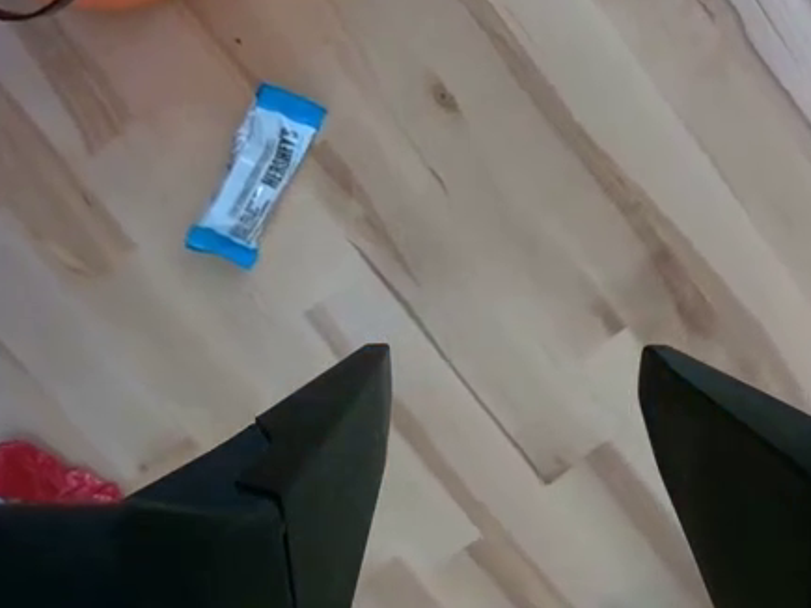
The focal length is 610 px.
Input: Aligning with the red candy packet at (25,476). Lateral correction? Vertical correction?
Output: Left by 9.7 inches, down by 6.0 inches
Input: By how much should the gripper move forward to bring its tips level with the red candy packet at (25,476)?
Output: 6.3 inches
